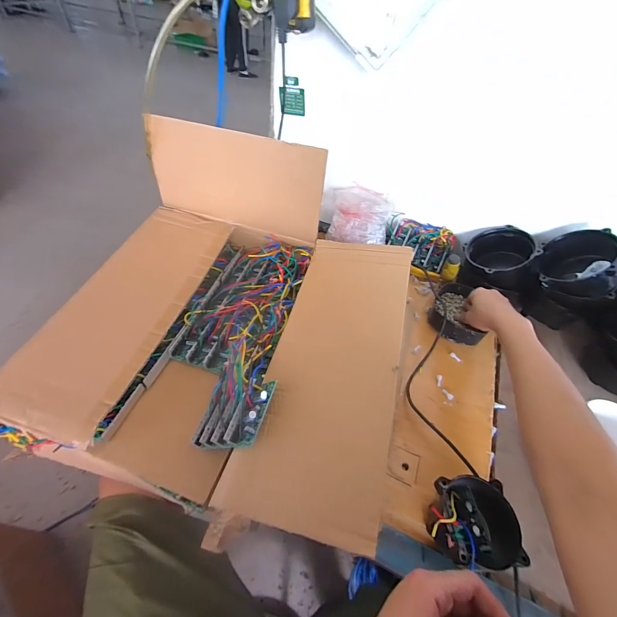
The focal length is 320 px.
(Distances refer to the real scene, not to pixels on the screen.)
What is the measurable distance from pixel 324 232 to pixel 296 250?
24.7cm

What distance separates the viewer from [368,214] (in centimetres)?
72.6

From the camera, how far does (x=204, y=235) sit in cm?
60.8

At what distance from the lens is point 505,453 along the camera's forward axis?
51.7 centimetres

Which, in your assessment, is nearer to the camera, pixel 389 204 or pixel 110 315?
pixel 110 315

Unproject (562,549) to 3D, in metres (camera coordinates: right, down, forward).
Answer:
(0.230, 0.217, 0.301)

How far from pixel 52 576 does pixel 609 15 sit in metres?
1.781

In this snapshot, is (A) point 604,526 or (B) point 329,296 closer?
(A) point 604,526

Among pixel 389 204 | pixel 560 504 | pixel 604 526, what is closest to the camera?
pixel 604 526

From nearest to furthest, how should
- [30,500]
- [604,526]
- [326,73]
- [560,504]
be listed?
[604,526]
[560,504]
[326,73]
[30,500]

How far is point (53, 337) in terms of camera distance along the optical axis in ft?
1.590

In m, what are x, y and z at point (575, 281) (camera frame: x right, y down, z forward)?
(0.482, -0.050, 0.577)

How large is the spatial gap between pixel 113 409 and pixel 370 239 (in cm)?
60.5

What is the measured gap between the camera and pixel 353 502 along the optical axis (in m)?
0.341

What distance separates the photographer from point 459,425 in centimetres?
55.8

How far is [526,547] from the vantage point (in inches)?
17.69

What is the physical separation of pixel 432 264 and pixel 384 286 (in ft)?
1.029

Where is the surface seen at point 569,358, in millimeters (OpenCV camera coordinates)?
(528, 100, 653)

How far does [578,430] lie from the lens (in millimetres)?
344

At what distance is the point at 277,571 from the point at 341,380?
36.29 inches

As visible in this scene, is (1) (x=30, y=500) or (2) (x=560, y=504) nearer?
(2) (x=560, y=504)

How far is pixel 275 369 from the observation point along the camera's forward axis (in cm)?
44.6

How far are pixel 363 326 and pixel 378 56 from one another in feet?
1.491
